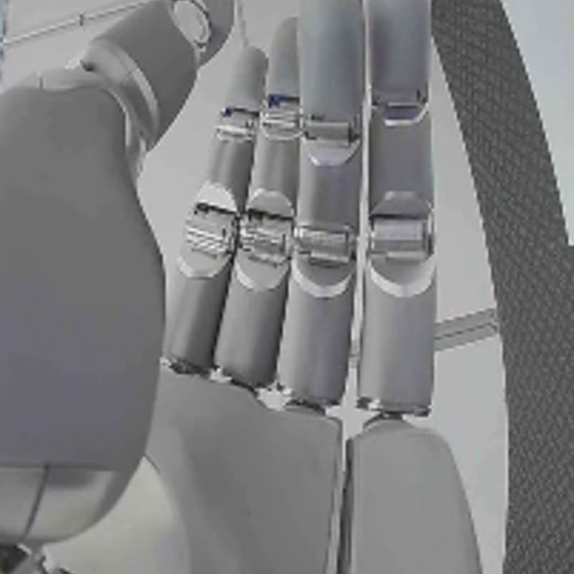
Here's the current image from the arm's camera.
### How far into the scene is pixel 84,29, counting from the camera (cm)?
Approximately 94.0 cm.

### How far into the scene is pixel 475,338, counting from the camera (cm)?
Approximately 96.1 cm.

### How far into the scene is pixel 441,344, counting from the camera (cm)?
Approximately 95.8 cm.

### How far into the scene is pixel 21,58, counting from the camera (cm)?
Approximately 92.8 cm.

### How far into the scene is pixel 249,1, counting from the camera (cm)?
Approximately 97.7 cm.

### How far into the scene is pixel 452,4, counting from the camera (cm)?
Approximately 28.5 cm.

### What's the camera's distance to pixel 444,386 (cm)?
Approximately 95.1 cm.

